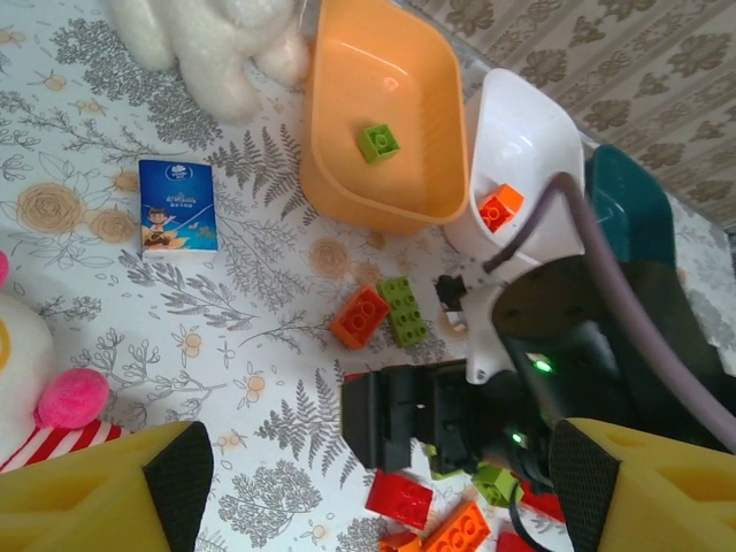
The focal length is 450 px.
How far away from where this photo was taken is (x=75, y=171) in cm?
33.1

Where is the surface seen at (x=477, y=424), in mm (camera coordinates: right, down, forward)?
(62, 86, 260)

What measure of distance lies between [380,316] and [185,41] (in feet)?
0.877

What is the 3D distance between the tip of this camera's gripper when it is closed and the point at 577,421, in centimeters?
3.9

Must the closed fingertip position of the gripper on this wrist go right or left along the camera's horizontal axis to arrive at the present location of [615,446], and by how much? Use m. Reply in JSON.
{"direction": "right", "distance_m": 0.040}

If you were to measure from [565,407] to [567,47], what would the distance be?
61.6 centimetres

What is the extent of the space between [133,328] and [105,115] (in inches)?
6.86

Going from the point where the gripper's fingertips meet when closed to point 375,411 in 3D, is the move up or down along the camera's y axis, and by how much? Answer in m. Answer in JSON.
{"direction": "down", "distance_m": 0.046}

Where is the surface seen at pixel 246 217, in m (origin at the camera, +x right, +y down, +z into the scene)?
(-0.108, -0.051, 0.385)

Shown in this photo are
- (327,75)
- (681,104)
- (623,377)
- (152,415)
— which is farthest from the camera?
(681,104)

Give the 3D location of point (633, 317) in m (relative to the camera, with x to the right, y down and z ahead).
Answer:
(0.087, 0.014, 0.148)

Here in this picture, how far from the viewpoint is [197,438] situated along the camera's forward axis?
87 millimetres

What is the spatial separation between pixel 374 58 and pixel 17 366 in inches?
17.50

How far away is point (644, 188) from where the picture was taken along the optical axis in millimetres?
628

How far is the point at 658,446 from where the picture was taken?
7.4 centimetres

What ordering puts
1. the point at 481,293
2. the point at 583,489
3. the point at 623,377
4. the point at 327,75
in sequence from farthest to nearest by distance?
the point at 327,75
the point at 481,293
the point at 623,377
the point at 583,489

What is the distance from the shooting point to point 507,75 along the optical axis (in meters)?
0.519

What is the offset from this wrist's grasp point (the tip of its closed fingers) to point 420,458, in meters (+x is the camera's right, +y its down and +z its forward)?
(0.041, 0.127, 0.303)

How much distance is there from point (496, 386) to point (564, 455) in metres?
0.175

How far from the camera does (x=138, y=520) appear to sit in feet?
0.222

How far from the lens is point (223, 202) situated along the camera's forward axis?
1.246 feet

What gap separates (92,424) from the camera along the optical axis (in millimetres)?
249

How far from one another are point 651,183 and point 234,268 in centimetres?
57.6

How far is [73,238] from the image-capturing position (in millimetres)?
317

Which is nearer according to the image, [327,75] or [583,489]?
[583,489]

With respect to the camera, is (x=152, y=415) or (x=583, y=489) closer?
(x=583, y=489)
